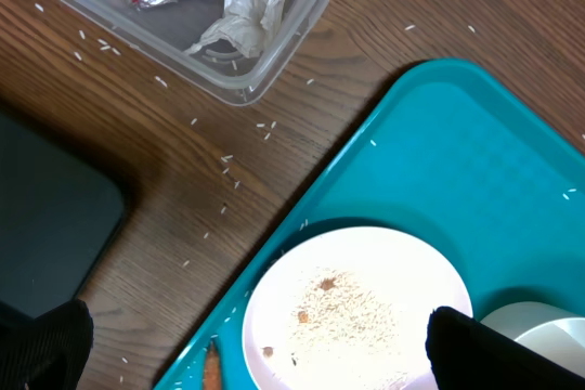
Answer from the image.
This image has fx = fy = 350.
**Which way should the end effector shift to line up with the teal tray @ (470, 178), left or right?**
right

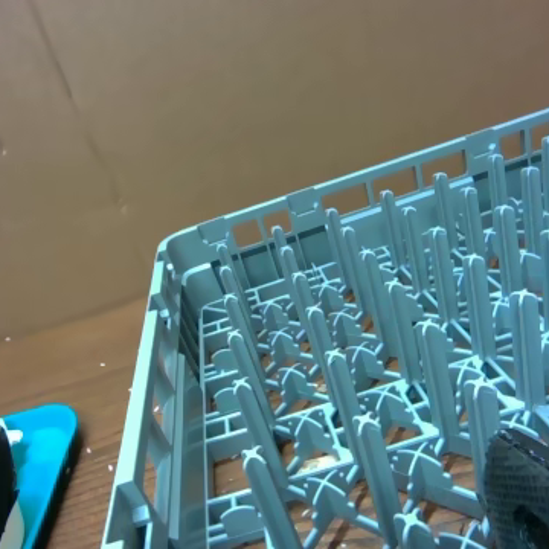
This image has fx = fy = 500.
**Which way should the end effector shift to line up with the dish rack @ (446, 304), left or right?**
right

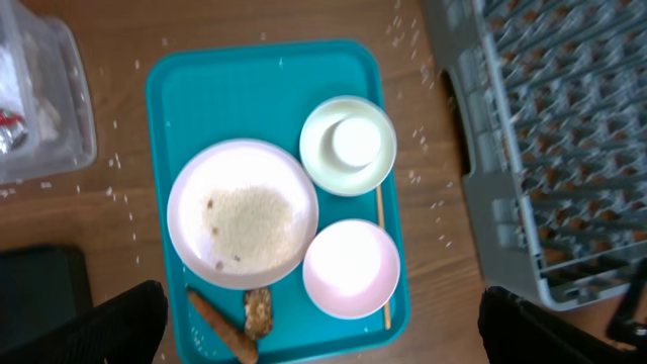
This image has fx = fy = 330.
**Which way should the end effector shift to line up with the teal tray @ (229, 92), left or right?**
left

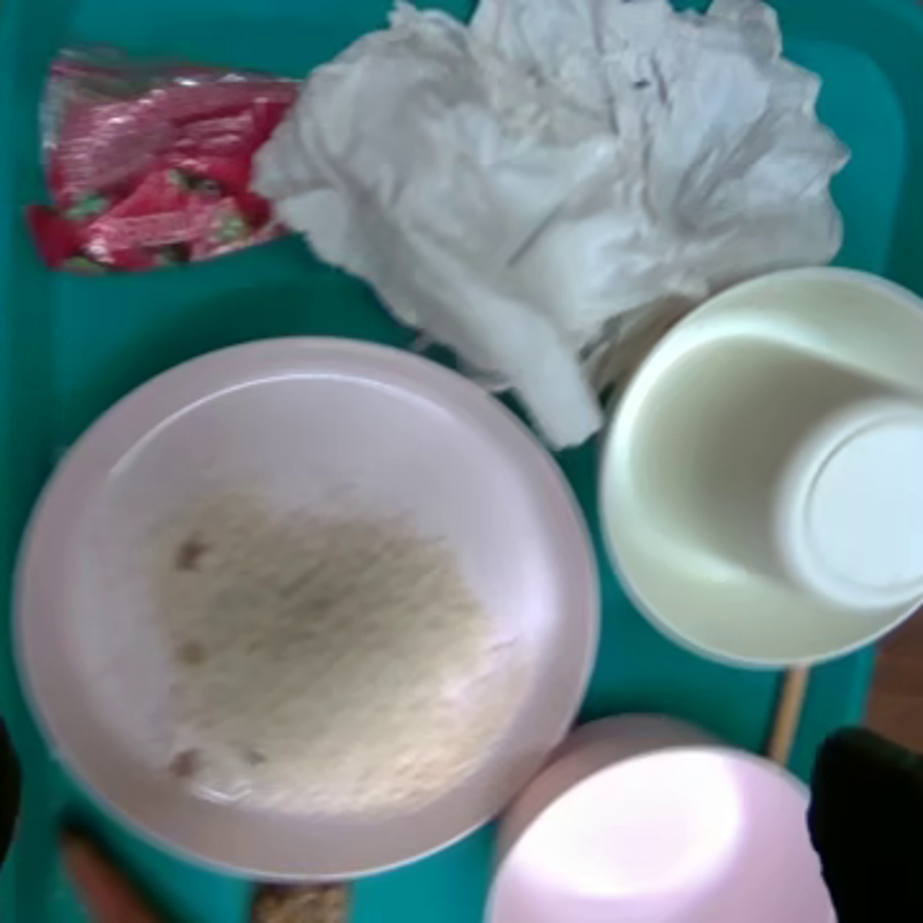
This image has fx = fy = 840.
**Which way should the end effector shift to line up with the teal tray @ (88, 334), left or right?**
left

